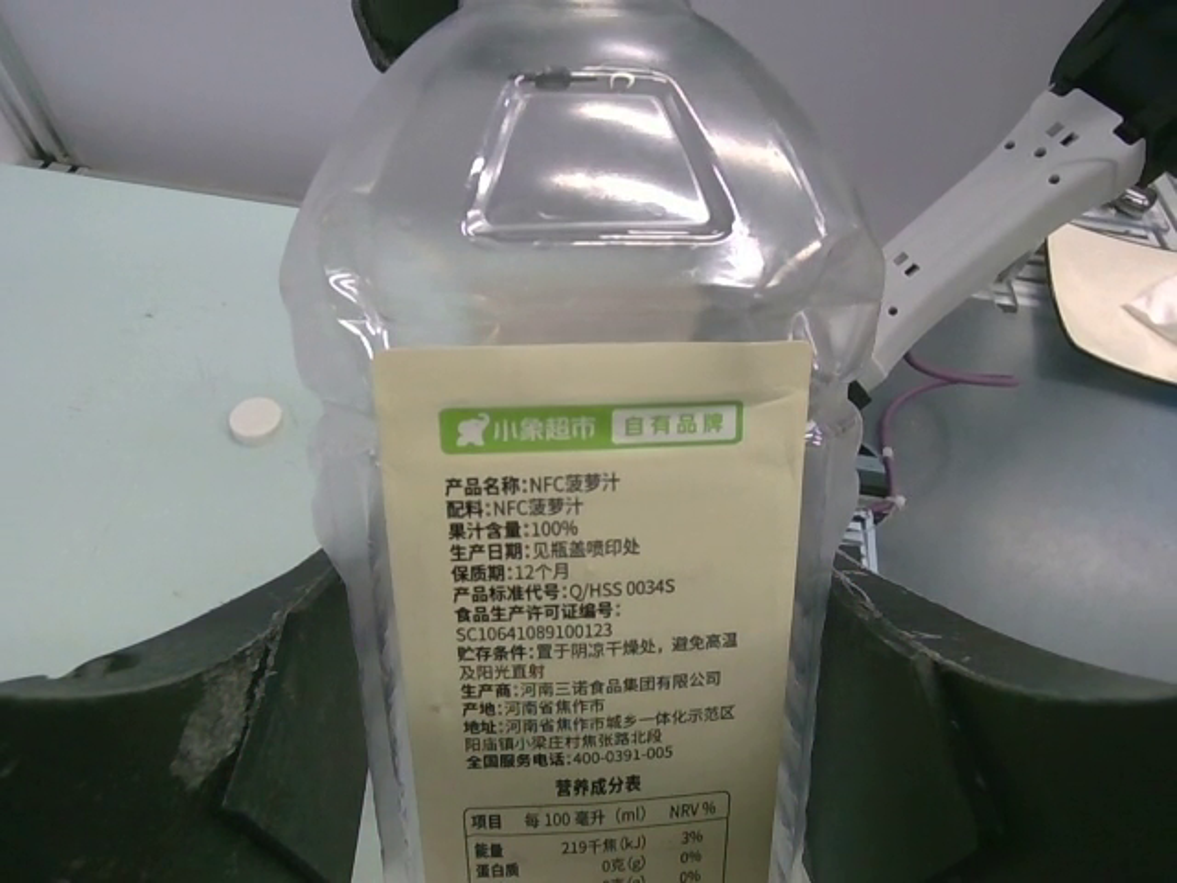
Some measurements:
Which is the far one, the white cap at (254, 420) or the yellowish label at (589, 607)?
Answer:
The white cap.
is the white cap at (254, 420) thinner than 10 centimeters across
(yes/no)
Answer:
Yes.
